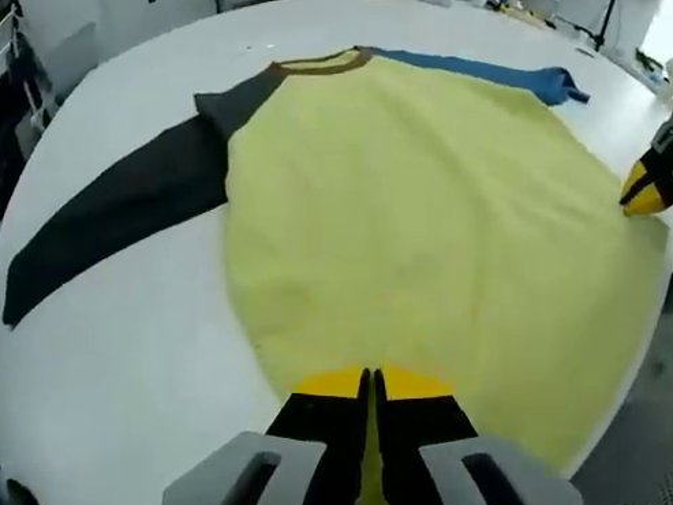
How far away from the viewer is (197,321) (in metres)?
0.14

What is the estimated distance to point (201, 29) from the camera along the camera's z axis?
0.52m

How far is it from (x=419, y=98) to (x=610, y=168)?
23.6 cm

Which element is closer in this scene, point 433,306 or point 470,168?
point 433,306

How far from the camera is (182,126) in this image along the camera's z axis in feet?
0.77

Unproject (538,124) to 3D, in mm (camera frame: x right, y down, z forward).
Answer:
(214, -138, 233)

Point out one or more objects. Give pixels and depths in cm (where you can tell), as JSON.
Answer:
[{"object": "olive collar", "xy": [321, 63], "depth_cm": 29.1}, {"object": "white round table", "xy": [109, 350]}]

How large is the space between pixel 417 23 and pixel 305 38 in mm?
274

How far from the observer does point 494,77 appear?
29.6 cm

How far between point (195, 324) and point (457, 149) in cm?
21.7

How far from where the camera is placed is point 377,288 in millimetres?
145

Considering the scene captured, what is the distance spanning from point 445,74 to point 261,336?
13.03 inches

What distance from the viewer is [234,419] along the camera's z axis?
0.369 feet

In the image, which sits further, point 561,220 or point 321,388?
point 561,220

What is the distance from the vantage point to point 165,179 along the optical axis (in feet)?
0.64

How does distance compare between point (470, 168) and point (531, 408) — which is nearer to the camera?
point (531, 408)

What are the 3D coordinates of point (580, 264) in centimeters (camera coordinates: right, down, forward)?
(16.4, 1.0, 14.5)

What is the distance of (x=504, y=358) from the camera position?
120 mm
